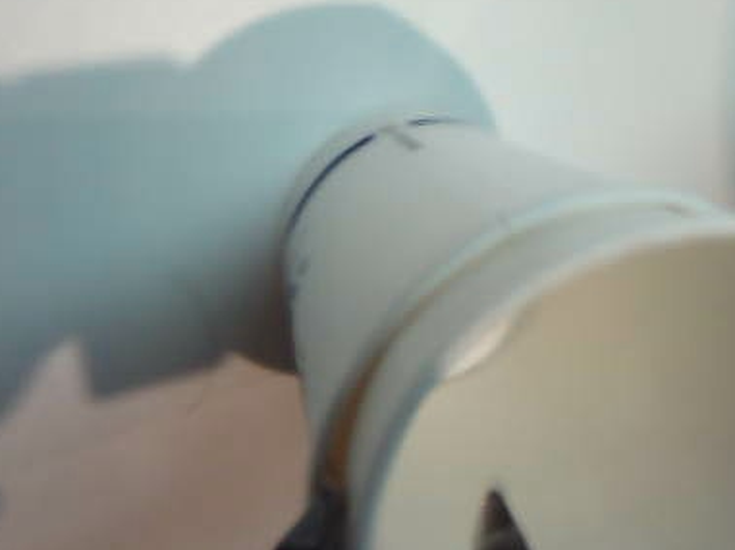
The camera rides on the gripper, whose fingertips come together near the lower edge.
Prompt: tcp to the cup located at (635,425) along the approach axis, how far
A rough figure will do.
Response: 2 in

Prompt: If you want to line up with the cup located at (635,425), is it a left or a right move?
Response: right

